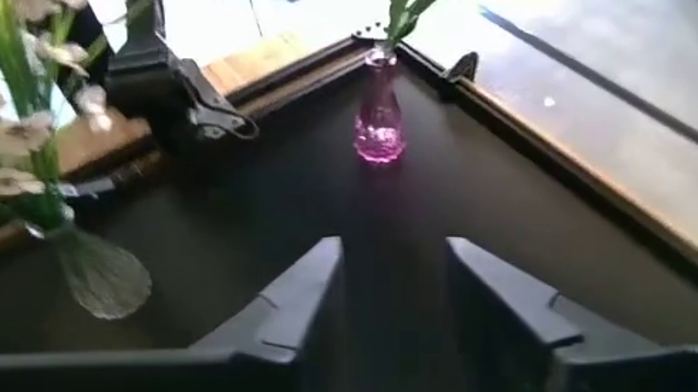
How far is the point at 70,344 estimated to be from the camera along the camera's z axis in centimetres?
48.9

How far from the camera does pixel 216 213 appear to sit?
0.580m

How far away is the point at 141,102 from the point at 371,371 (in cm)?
38.3

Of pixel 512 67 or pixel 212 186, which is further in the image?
pixel 512 67

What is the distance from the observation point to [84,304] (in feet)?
1.648

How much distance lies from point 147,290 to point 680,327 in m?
0.570

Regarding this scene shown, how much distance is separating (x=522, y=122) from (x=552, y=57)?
1.697 meters

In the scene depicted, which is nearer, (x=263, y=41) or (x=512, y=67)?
(x=263, y=41)

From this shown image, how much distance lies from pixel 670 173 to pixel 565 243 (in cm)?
146.4

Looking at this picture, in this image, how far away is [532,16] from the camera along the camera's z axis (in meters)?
2.287

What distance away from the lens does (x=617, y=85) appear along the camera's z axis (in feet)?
6.397

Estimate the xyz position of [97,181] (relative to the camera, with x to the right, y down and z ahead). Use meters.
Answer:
(-0.319, -0.019, 0.590)

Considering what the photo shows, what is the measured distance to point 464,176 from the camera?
0.599 m

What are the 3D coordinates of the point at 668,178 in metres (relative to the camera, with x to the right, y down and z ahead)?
(1.168, -0.065, 1.644)

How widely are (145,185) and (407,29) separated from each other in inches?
15.42

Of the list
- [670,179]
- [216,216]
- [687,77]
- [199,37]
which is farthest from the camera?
[199,37]

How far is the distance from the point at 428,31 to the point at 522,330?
235.6 centimetres

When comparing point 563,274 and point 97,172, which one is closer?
point 563,274

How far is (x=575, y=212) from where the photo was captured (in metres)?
0.560

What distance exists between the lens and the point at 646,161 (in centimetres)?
169.8

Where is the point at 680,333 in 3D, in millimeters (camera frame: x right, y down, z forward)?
(340, 141, 467)

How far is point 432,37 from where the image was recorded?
2.206m

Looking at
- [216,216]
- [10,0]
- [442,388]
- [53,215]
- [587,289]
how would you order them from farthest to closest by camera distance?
[216,216]
[587,289]
[442,388]
[53,215]
[10,0]
